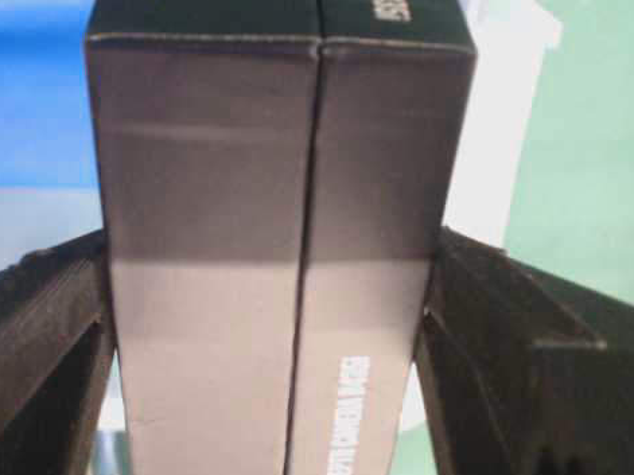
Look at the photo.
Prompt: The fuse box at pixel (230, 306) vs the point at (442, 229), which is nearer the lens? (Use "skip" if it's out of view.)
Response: skip

Prompt: What distance is the point at (280, 176) from the camera at in centimetres? Digits only.
Response: 12.2

Prompt: Camera distance of the point at (587, 374) in centimetres? Digits only.
Response: 9.1

Prompt: At which pixel can you see the box, and how far away, in centimetres? (Use "skip" if it's out of view.)
Response: (273, 151), 11.8 centimetres

